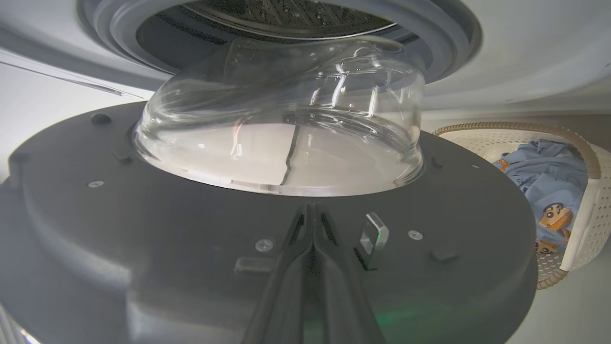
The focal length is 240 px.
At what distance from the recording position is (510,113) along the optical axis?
0.321 meters

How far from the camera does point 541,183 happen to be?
32.1 cm

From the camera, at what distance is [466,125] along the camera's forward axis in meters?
0.429
